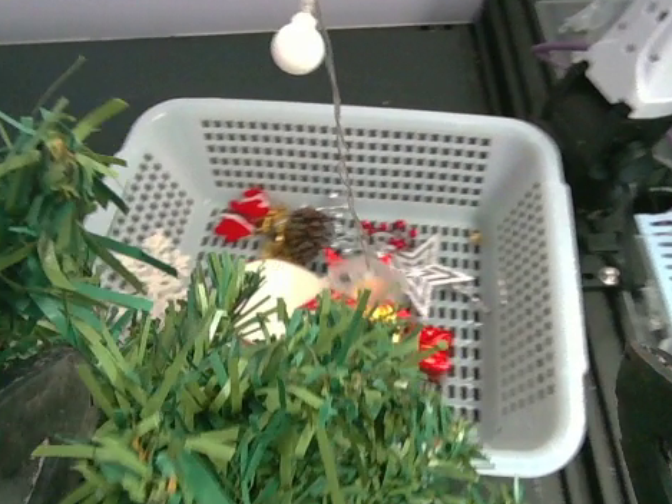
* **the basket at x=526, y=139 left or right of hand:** right
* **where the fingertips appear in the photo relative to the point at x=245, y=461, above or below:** above
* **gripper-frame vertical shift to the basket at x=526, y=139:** 9 centimetres down
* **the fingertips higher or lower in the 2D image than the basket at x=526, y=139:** lower
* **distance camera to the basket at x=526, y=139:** 45 centimetres
